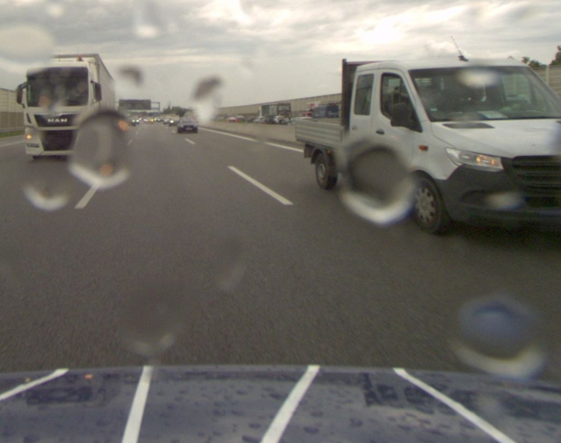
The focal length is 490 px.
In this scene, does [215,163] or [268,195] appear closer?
[268,195]

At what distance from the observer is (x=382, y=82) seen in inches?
393

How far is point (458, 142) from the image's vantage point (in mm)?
8931

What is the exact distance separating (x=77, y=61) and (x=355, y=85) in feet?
38.8

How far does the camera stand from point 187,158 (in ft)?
57.2

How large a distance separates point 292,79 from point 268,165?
15.3 feet

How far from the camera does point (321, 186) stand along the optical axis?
1120 centimetres

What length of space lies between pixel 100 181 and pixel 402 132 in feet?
23.0

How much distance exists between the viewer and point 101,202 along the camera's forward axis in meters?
8.95

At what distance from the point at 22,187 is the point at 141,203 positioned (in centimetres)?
380

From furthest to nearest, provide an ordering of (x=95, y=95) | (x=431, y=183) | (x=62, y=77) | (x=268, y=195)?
(x=95, y=95)
(x=62, y=77)
(x=268, y=195)
(x=431, y=183)

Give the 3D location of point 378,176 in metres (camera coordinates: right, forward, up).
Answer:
(1.50, 8.57, 0.76)

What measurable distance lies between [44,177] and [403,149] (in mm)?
9025

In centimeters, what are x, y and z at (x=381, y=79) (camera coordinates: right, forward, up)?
(222, 1157, 323)

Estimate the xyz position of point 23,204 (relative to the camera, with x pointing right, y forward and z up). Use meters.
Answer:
(-4.78, 8.53, 0.21)

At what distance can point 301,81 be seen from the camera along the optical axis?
36.8ft

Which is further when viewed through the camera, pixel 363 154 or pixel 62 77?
pixel 62 77

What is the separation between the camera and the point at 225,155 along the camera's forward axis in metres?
18.6

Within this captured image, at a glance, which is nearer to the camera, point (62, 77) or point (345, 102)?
point (345, 102)

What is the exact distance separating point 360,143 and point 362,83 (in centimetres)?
184

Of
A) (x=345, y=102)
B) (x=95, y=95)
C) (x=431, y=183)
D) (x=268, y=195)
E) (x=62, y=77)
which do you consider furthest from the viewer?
(x=95, y=95)

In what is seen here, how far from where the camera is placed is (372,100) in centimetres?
1167

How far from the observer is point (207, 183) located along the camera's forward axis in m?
11.8
